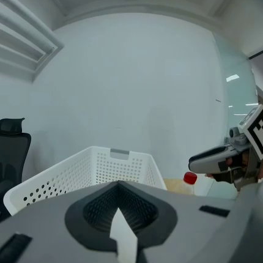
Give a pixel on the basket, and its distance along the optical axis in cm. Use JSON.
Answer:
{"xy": [94, 171], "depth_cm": 36.6}

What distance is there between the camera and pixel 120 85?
80.1 centimetres

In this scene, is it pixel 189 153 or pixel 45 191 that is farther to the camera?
pixel 189 153

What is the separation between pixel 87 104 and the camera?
805mm

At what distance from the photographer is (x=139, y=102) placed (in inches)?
32.10

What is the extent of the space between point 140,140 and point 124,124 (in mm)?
208

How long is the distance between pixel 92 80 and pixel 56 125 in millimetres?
628

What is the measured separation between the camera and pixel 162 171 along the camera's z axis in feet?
2.825

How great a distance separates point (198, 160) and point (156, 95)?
2.491ft

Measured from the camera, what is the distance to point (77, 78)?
2.565ft

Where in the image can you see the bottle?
(191, 180)

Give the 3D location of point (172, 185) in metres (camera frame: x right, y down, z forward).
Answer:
(0.259, 0.320, 0.499)

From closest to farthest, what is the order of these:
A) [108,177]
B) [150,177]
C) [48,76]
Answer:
[150,177] → [108,177] → [48,76]

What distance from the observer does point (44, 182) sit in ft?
0.424

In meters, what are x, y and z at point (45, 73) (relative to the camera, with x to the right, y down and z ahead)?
(-1.054, -0.760, 0.755)

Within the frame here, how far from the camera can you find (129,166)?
364 mm

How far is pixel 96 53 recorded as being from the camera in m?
0.767

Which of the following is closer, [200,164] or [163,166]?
[200,164]

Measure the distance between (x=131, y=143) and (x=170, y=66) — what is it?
0.848m
